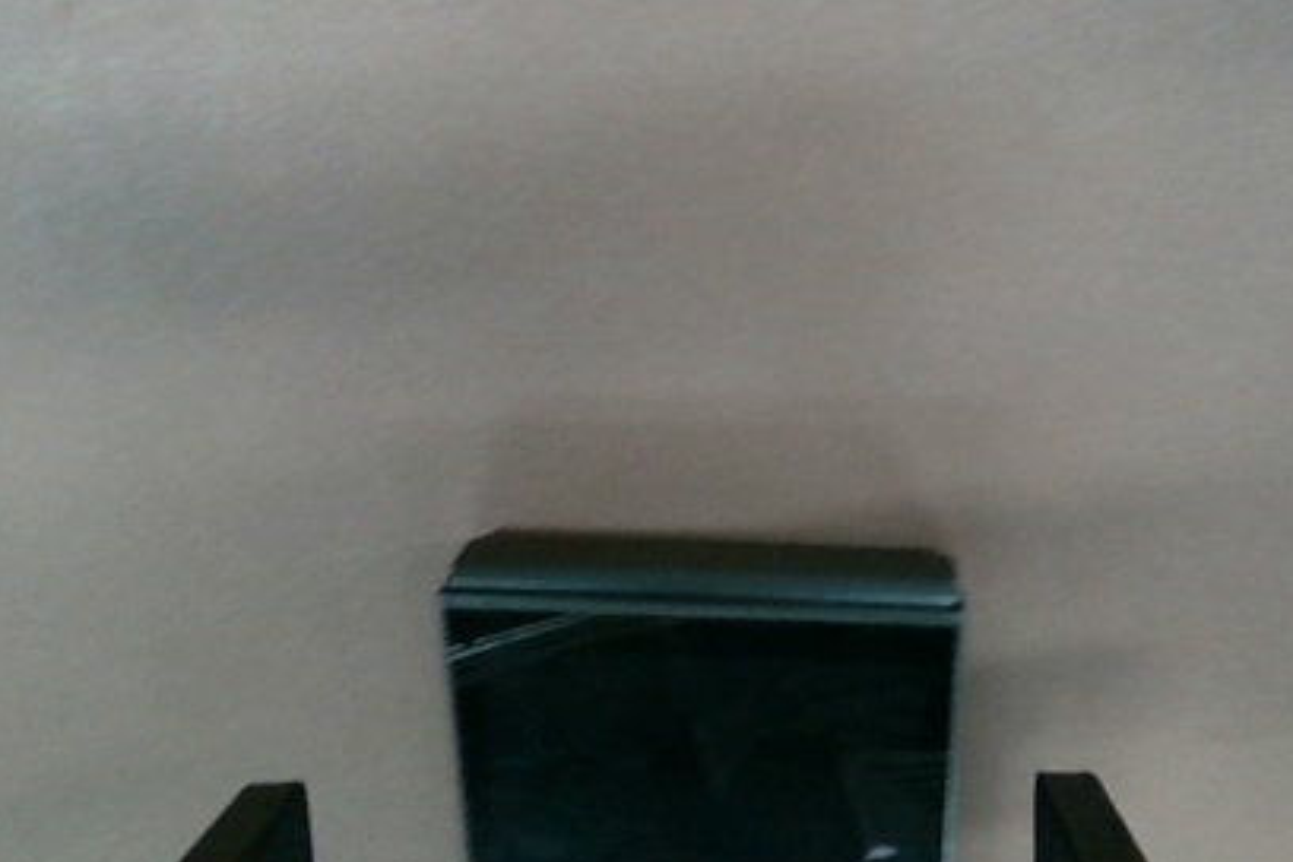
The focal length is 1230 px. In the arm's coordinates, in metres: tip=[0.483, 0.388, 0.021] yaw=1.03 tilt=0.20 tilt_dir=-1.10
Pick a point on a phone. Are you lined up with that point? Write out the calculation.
Phone: at (701, 727)
Where the gripper would land: (683, 763)
Gap right in the picture ≈ 0.002 m
Gap up in the picture ≈ 0.006 m
Picture right, in the arm's axes = (cos(yaw), sin(yaw)) = (cos(1.03), sin(1.03)) = (0.515, 0.857)
Picture up, in the arm's axes = (-sin(yaw), cos(yaw)) = (-0.857, 0.515)
Move = gap right * picture right + gap up * picture up = 0.002 * (0.515, 0.857) + 0.006 * (-0.857, 0.515) = (-0.004, 0.005) m
New position = tip + move = (0.483, 0.388) + (-0.004, 0.005) = (0.479, 0.393) m
Distance to move = sqrt((-0.004)^2 + 0.005^2) = 0.006 m
Lined up (within 0.02 m)? 0.006 < 0.02, so yes
